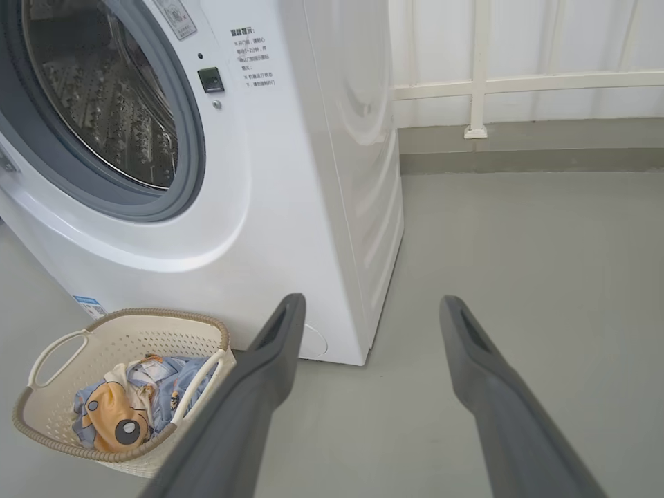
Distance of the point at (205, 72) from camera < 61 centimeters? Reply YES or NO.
YES
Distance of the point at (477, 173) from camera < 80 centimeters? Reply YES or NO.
NO
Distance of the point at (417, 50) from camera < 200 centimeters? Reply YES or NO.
YES
